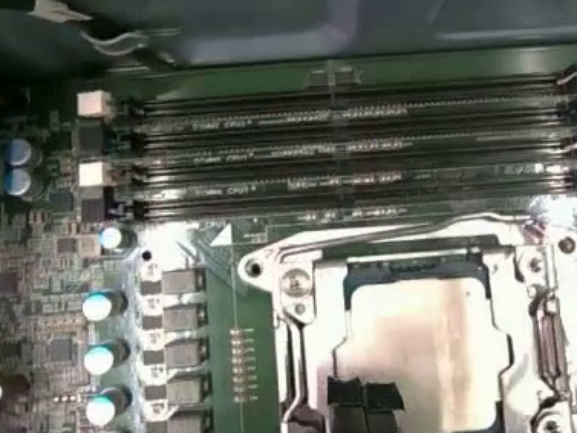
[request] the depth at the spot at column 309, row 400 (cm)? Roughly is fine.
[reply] 18 cm
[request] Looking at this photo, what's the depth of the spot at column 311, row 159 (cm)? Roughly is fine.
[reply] 18 cm
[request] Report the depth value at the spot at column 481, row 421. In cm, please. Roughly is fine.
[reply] 17 cm
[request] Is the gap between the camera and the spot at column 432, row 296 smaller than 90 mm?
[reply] no
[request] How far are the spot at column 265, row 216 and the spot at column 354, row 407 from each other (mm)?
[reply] 63 mm
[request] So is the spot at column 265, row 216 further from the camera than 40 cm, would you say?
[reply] no
